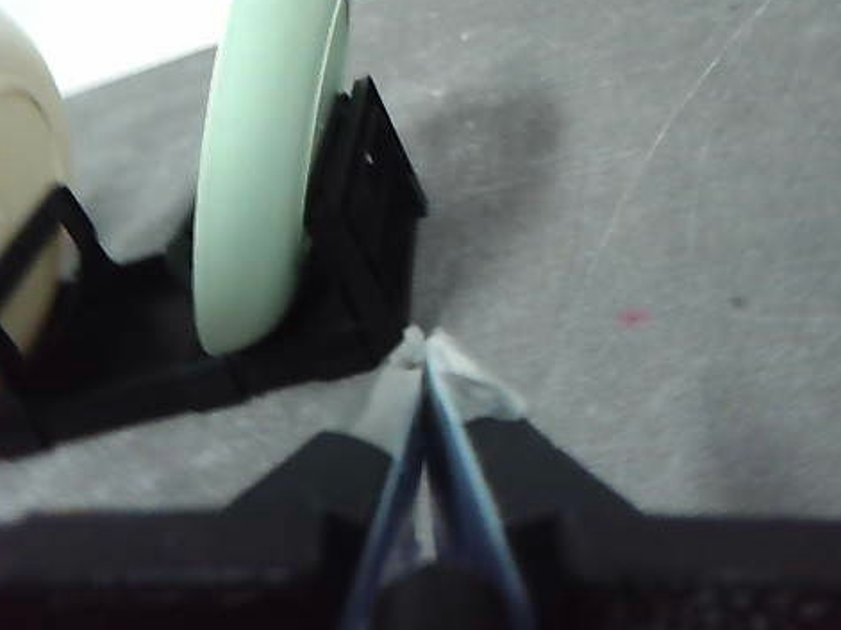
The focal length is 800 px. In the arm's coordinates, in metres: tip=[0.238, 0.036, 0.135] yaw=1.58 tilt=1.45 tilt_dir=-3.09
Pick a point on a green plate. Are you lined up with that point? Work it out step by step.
Green plate: at (272, 116)
Going straight down, the gripper lands: below the picture
Gap right in the picture ≈ -0.049 m
Gap up in the picture ≈ 0.136 m
Picture right, in the arm's axes = (cos(yaw), sin(yaw)) = (cos(1.58), sin(1.58)) = (-0.009, 1.000)
Picture up, in the arm's axes = (-sin(yaw), cos(yaw)) = (-1.000, -0.009)
Move = gap right · picture right + gap up · picture up = -0.049 · (-0.009, 1.000) + 0.136 · (-1.000, -0.009) = (-0.136, -0.050) m
Goal = tip + move = (0.238, 0.036) + (-0.136, -0.050) = (0.102, -0.014) m
Distance to move = √((-0.136)² + (-0.050)²) = 0.145 m
Lined up (within 0.02 m)? 0.145 ≥ 0.02, so no
